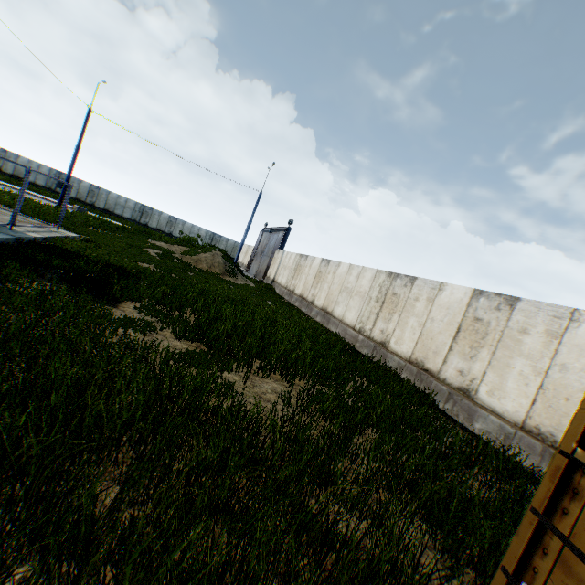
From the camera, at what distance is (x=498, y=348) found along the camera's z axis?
7.59m

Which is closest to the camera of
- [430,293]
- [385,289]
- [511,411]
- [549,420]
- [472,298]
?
[549,420]

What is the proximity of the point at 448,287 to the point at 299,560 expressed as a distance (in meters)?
9.18

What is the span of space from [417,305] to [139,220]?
45956 mm

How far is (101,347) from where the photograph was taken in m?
4.64

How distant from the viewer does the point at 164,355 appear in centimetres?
515

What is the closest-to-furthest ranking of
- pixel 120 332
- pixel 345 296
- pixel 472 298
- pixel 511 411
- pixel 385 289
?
pixel 120 332, pixel 511 411, pixel 472 298, pixel 385 289, pixel 345 296

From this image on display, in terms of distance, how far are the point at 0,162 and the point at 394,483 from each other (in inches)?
2225

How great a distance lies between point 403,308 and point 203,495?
1008 cm

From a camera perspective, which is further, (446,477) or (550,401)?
(550,401)

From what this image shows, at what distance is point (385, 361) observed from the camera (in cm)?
1036

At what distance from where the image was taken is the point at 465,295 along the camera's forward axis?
8914mm

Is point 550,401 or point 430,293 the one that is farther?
point 430,293

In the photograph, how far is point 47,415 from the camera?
263cm

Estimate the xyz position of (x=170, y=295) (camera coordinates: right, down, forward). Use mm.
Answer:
(-4120, 108, 9875)

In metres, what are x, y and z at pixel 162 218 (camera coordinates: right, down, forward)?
(-20.47, -11.71, 45.97)

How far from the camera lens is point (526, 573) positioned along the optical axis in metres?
1.64

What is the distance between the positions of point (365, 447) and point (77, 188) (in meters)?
51.9

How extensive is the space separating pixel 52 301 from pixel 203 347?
9.49 ft

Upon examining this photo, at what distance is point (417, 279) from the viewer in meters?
10.9

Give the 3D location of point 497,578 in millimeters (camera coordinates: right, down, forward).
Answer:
(1215, 1692, 1732)

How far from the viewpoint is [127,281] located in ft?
30.1

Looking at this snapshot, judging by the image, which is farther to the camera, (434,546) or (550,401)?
(550,401)
